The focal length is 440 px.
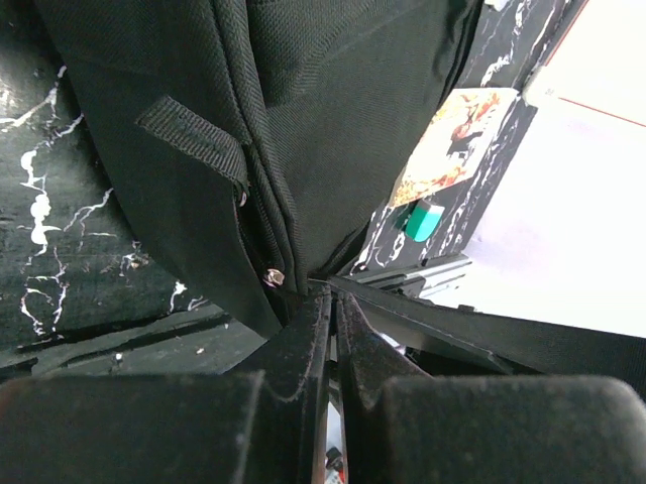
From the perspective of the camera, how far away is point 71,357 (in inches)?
10.80

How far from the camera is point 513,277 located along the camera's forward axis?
788 millimetres

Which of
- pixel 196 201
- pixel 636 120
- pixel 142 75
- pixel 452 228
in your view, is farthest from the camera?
pixel 452 228

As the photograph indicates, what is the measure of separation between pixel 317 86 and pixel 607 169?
62.3 centimetres

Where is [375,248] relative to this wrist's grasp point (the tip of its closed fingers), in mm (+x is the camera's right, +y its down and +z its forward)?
(61, -11, 376)

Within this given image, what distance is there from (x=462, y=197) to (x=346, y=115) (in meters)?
0.411

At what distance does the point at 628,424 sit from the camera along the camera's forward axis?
0.030m

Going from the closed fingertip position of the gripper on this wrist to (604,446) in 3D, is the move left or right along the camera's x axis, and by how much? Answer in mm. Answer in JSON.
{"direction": "right", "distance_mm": 16}

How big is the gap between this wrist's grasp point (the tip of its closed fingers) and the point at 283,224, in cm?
3.4

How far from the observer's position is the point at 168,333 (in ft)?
1.124

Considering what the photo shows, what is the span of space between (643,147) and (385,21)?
0.597 meters

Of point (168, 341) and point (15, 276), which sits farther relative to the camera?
point (168, 341)

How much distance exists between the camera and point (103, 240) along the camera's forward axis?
260 mm

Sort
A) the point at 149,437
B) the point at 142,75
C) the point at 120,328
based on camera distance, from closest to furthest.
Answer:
the point at 149,437 < the point at 142,75 < the point at 120,328

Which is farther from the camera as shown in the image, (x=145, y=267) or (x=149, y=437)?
(x=145, y=267)

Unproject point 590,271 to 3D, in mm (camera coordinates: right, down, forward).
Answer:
(445, 49, 701)

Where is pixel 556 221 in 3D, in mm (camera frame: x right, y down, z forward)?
(401, -36, 728)

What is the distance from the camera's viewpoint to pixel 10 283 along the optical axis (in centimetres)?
23.3

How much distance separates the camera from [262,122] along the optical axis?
137mm

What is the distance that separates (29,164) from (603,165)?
755mm

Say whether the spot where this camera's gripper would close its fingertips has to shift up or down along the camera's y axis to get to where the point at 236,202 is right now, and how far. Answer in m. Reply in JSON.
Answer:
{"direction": "up", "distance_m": 0.034}

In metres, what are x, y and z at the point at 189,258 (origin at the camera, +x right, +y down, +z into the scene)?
(-0.067, 0.008, 0.223)

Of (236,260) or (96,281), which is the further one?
(96,281)

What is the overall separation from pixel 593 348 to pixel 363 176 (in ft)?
0.742

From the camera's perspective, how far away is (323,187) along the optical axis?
30.8cm

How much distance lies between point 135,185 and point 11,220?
0.215ft

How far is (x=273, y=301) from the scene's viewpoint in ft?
0.644
